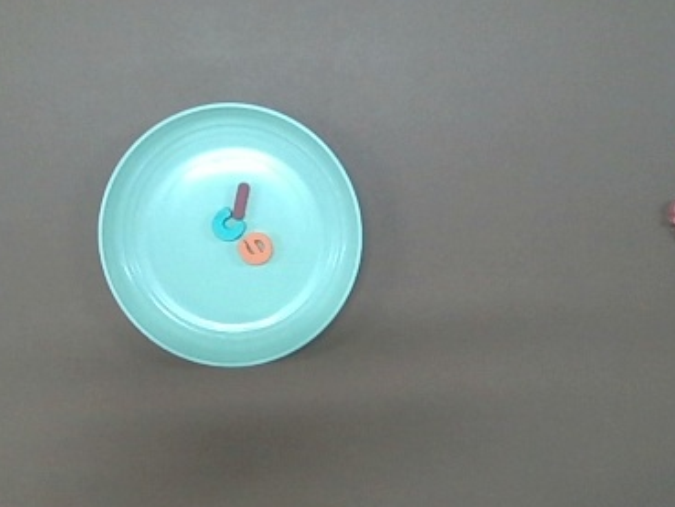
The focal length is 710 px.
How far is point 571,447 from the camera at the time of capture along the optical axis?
1.921 ft

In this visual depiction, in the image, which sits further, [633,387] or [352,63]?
[633,387]

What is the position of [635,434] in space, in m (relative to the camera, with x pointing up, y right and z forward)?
(-0.145, 0.237, 0.588)

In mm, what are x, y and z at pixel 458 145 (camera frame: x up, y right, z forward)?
(82, 91, 555)

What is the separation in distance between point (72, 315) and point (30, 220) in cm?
8.2

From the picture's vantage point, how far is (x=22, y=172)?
1.742ft

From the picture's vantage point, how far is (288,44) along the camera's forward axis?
1.763 ft

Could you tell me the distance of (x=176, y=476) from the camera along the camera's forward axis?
1.849ft

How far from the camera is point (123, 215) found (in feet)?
1.71

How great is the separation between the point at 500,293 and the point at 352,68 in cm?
20.8

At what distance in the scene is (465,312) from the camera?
0.57 m

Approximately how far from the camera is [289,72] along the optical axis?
21.24 inches

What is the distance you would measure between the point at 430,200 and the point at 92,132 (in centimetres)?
26.6

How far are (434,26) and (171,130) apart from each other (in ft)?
0.70

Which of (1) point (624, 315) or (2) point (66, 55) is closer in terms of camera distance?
(2) point (66, 55)

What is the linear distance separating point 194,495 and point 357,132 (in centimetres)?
31.8

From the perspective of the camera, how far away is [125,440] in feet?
1.83

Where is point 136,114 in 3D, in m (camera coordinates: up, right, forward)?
(0.107, -0.155, 0.533)

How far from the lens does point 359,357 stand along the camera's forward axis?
56.5 cm

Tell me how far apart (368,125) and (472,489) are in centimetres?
30.3

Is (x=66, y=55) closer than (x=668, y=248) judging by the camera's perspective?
Yes
